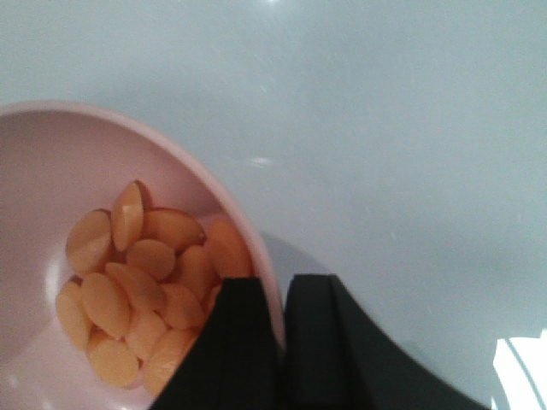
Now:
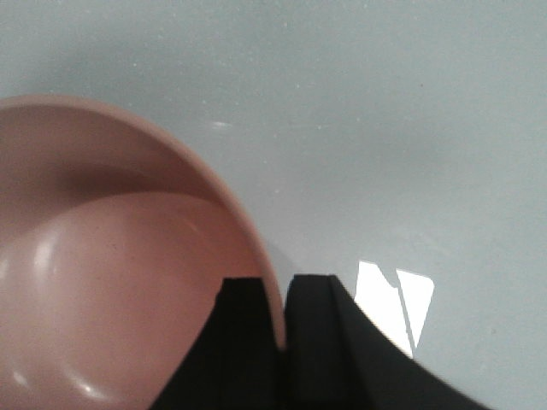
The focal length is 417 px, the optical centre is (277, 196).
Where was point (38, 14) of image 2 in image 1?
[84, 79]
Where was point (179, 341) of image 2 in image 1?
hidden
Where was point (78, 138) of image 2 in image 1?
[105, 147]
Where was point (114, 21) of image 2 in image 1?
[144, 66]
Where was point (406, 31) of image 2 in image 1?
out of view
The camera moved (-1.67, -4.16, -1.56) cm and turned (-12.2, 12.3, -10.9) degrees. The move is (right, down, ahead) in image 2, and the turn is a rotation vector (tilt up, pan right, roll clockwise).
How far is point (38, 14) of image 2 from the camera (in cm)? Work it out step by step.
In image 1: (84, 79)
Lens distortion: small
Corrected for the turn = (84, 79) rotated by (12.2, -12.3, 10.9) degrees = (-25, -105)
Shift in y = -105 - 14 = -119 px
Pixels from centre = -105 - 196 = -301 px
Depth = (focal length * move down - pixels from centre * move ahead) / shift = (417 * (-4.16) - (-301) * (-1.56)) / (-119) = (-1734.72 - 469.56) / (-119) = -2204.28 / (-119) = 18.5 cm
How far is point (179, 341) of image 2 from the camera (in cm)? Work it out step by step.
In image 1: hidden, so can't triangulate
Depth by eye ≈ 16.0 cm
